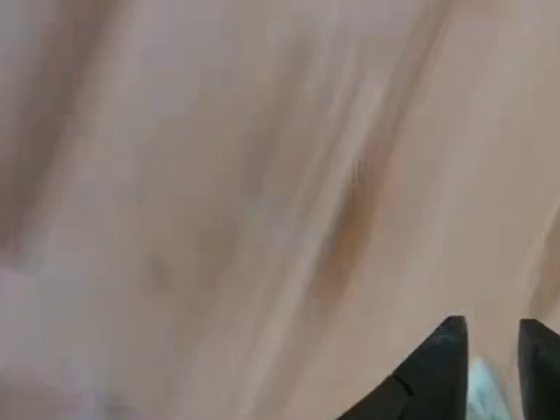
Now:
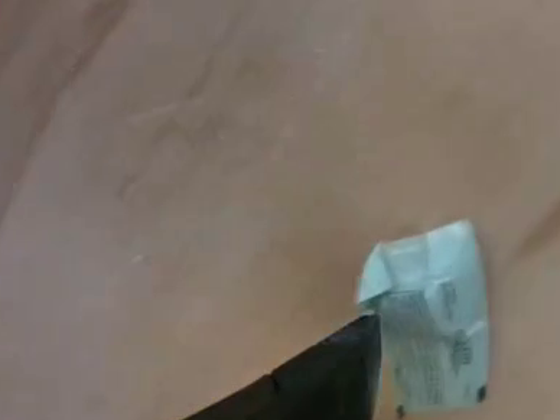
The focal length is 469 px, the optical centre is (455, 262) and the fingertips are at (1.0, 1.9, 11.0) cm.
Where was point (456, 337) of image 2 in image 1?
[491, 418]
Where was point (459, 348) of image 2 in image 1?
out of view
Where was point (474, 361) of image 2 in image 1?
out of view
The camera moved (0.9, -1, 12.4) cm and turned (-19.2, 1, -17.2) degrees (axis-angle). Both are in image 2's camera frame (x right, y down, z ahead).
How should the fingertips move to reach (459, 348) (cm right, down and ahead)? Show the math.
Match in image 1: out of view, so can't triangulate
Depth by eye ≈ 12.6 cm
Right of the camera = (x − centre x) × depth / focal length = (459 − 455) × 12.6 / 469 = 0.1 cm
Down from the camera = (y − centre y) × depth / focal length = (348 − 262) × 12.6 / 469 = 2.3 cm
Offset = (right, down, depth) − fingertips = (0.1, 2.3, 12.6) − (1.0, 1.9, 11.0) = (-0.9, 0.4, 1.6) cm
If I closed now, would that point be between the fingertips? maybe
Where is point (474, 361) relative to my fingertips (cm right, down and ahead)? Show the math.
Match in image 1: out of view, so can't triangulate
Depth by eye ≈ 13.2 cm
Right of the camera = (x − centre x) × depth / focal length = (474 − 455) × 13.2 / 469 = 0.5 cm
Down from the camera = (y − centre y) × depth / focal length = (361 − 262) × 13.2 / 469 = 2.8 cm
Offset = (right, down, depth) − fingertips = (0.5, 2.8, 13.2) − (1.0, 1.9, 11.0) = (-0.5, 0.9, 2.2) cm
If I closed now, would that point be between the fingertips? no
